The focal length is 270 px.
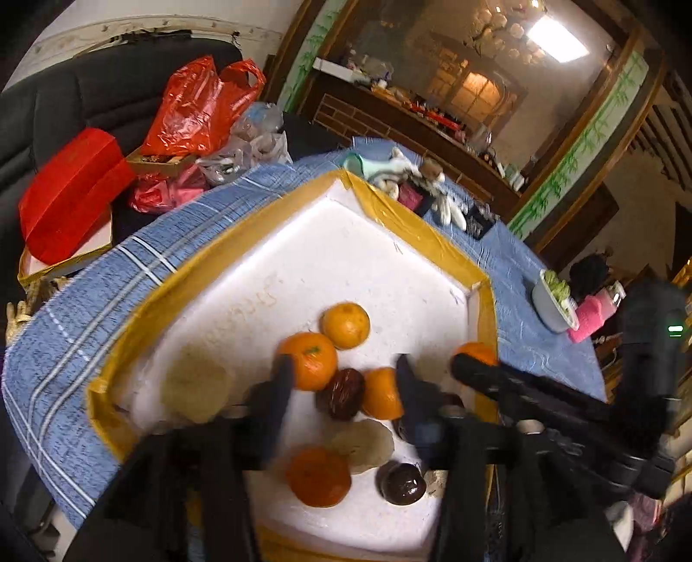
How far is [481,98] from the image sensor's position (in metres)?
0.947

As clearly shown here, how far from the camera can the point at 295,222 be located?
249 millimetres

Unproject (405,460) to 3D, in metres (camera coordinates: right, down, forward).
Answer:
(0.042, 0.118, 0.155)

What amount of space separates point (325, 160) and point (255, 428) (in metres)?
0.392

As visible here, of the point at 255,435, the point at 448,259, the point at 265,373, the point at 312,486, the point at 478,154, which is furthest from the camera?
the point at 478,154

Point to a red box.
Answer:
(69, 195)

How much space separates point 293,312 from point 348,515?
5.77 inches

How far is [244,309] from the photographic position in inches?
6.87

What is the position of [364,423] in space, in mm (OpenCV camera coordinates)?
(11, 73, 132)

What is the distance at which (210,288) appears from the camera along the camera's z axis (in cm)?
16.6

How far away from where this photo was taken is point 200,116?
1.699ft

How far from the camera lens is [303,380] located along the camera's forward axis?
14.4 cm

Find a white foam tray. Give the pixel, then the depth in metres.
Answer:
(337,242), 0.265 metres

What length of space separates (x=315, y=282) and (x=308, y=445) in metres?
0.127

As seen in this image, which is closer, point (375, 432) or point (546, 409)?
point (546, 409)

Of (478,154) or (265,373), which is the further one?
(478,154)

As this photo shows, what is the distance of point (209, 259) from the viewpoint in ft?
0.480

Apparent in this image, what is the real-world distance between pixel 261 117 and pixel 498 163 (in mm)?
1074

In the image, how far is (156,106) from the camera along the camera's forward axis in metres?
0.600
